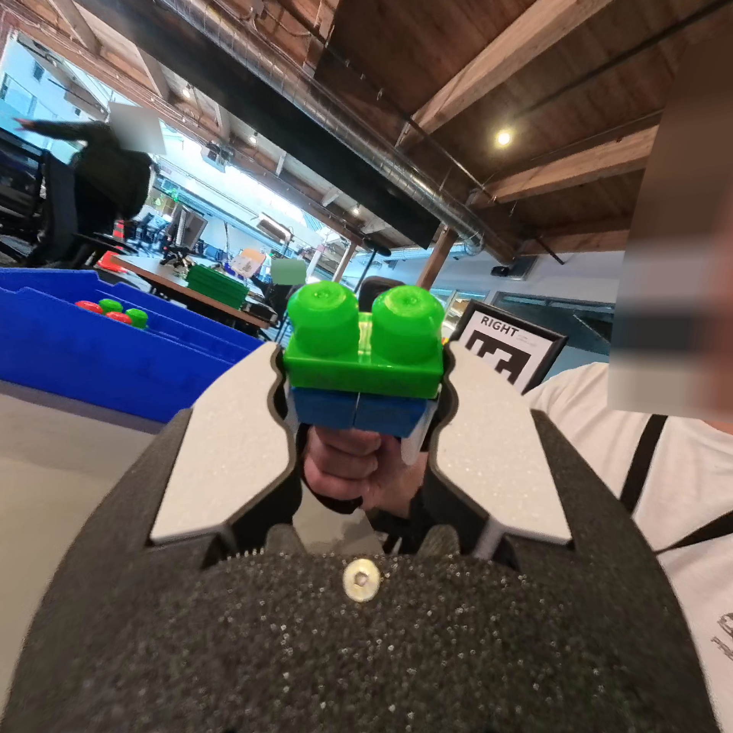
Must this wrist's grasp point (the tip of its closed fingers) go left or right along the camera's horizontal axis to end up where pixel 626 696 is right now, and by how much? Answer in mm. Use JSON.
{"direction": "right", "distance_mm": 34}

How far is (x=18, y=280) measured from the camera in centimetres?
31.8

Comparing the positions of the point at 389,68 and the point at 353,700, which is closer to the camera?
the point at 353,700

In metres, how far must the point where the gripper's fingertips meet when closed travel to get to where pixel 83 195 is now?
2.773

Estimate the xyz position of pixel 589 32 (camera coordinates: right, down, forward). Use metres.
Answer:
(1.526, -2.286, 2.106)

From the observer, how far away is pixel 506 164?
358.2 centimetres

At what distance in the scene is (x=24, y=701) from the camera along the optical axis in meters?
0.041

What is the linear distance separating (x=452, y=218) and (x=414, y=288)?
171.86 inches

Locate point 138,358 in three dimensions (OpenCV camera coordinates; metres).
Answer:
(-0.246, -0.009, 0.331)

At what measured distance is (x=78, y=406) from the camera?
12.80 inches

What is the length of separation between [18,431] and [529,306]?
193.86 inches

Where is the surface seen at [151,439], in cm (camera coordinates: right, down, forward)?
(-23.1, 7.9, 33.1)

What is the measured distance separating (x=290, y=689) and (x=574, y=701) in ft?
0.116

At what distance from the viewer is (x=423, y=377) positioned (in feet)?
0.392

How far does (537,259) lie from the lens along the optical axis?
423.2 cm

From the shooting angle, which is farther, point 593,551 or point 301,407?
point 301,407

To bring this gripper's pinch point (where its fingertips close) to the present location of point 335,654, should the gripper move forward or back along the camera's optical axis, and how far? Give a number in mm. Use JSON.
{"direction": "back", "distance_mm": 102}

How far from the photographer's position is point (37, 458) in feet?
0.806

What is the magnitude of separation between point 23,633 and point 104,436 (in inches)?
7.28

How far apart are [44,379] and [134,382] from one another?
0.079m

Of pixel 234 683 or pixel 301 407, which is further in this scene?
pixel 301 407

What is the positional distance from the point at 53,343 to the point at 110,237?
7.878 feet

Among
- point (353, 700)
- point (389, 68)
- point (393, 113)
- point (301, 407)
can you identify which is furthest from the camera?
point (393, 113)

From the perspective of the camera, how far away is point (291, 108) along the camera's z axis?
3.442 metres

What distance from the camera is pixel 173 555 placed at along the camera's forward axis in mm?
56

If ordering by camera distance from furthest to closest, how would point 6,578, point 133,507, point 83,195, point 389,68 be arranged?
point 389,68
point 83,195
point 6,578
point 133,507

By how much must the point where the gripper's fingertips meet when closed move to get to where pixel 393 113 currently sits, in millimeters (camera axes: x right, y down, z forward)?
(308, -2916, 3414)
